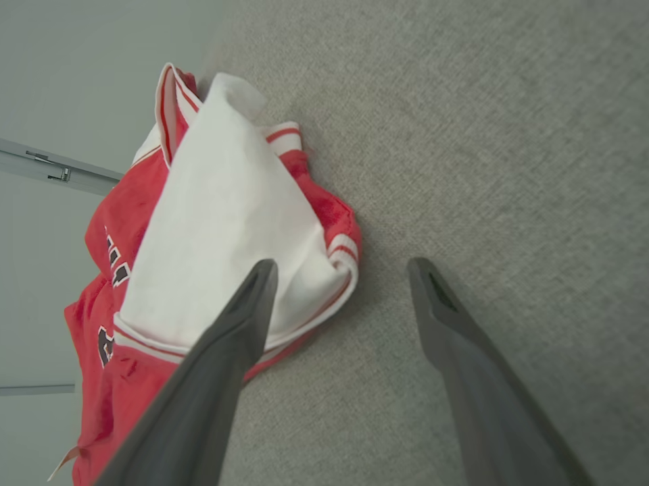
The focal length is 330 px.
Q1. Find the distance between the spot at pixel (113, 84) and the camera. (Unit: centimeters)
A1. 57.0 centimeters

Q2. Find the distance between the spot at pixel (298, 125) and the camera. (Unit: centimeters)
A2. 14.4 centimeters

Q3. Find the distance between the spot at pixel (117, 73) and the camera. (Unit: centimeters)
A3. 56.0 centimeters

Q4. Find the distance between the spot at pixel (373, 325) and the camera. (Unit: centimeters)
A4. 10.7 centimeters

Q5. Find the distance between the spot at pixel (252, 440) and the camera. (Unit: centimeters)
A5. 14.4 centimeters

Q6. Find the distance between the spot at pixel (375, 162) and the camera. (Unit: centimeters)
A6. 11.4 centimeters

